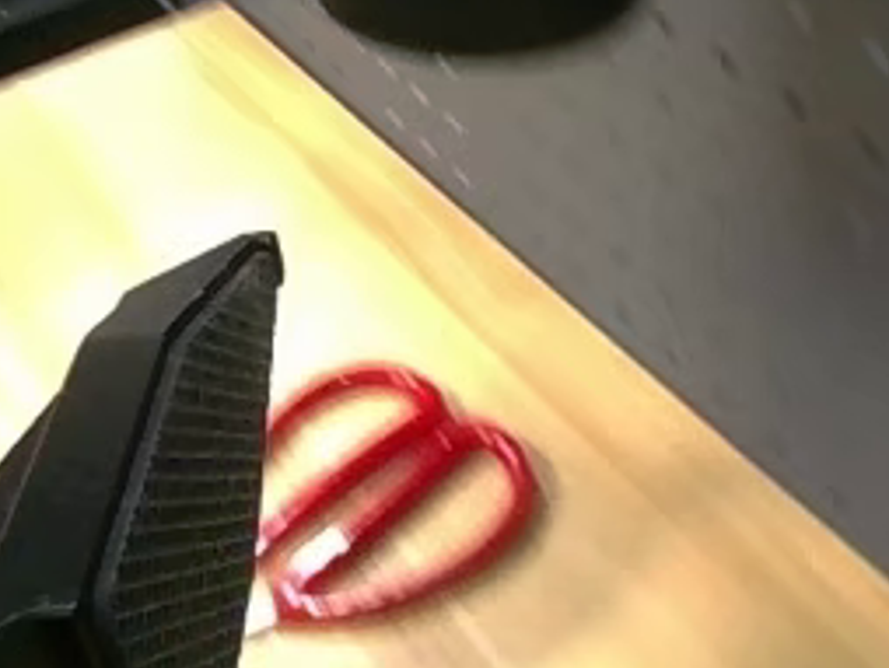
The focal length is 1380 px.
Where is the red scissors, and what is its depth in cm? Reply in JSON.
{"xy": [302, 547], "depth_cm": 37.6}
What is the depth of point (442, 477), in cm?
39.3
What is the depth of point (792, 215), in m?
0.337
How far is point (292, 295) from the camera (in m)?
0.455
